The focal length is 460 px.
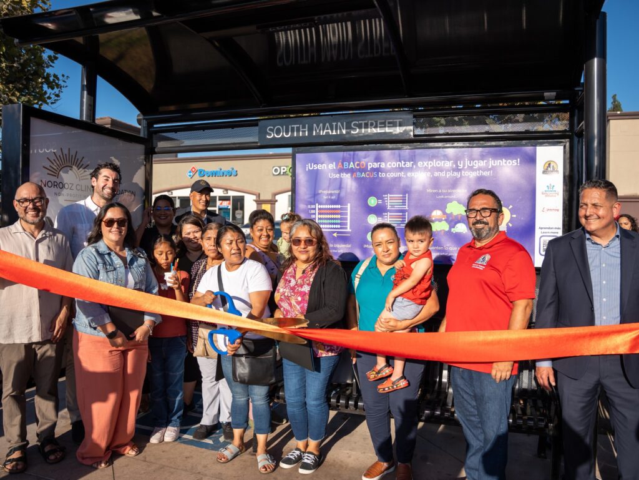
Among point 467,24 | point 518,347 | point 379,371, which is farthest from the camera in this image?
point 467,24

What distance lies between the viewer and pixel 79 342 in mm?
3555

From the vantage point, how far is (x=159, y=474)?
3.47 metres

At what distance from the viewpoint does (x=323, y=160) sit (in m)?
4.70

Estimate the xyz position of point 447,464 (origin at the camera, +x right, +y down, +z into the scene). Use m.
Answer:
(1.03, 1.80, 3.66)

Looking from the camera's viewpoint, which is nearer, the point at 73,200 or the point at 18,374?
the point at 18,374

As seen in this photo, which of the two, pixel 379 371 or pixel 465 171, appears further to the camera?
pixel 465 171

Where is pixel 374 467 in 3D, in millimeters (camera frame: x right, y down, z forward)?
(411, 1696, 3389)

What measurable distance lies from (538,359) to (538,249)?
1566 mm

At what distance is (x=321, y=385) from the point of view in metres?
3.43

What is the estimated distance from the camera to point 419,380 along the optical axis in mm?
3258

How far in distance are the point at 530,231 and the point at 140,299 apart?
3395mm

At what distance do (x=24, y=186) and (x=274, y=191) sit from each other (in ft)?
91.0

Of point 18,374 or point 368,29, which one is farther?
point 368,29

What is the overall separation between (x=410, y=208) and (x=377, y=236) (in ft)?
4.13

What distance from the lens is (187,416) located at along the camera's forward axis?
4.57 metres

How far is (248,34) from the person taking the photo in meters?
4.44

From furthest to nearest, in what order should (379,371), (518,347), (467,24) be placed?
(467,24), (379,371), (518,347)

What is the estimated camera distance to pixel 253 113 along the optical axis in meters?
4.99

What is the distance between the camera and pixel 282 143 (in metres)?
4.77

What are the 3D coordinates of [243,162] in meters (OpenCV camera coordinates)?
(-5.28, -5.35, 31.45)

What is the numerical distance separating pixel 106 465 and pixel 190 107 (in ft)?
12.4

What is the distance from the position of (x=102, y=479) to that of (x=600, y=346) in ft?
11.6
